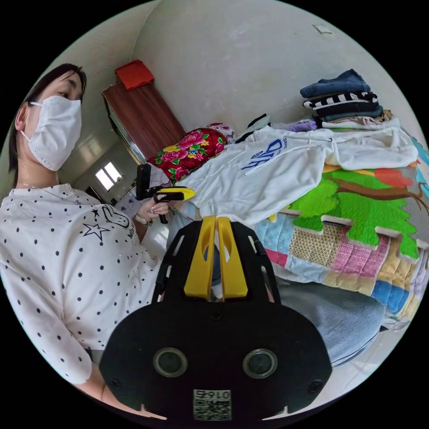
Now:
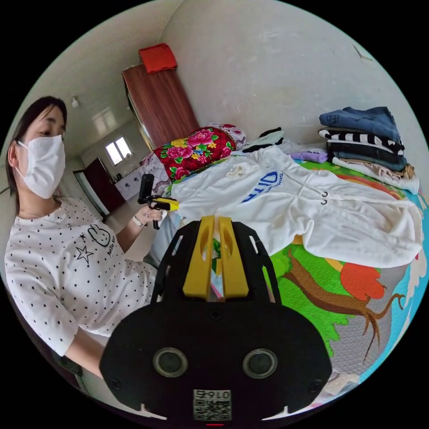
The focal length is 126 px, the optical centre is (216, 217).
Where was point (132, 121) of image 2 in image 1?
[118, 144]
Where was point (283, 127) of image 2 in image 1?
[267, 113]
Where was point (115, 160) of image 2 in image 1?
[107, 186]
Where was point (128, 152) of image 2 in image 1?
[119, 176]
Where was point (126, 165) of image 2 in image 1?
[118, 189]
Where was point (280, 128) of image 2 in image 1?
[265, 114]
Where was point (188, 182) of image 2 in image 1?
[192, 176]
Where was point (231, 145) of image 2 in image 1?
[223, 140]
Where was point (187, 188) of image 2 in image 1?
[192, 180]
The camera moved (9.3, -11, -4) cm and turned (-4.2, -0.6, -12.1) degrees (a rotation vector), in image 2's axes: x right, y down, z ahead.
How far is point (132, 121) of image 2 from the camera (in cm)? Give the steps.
Same point in image 1: (118, 144)
Lens distortion: too large to triangulate
Depth ≈ 303.7 cm
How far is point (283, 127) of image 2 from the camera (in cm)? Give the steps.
Same point in image 1: (267, 113)
Lens distortion: too large to triangulate
Depth ≈ 76.5 cm
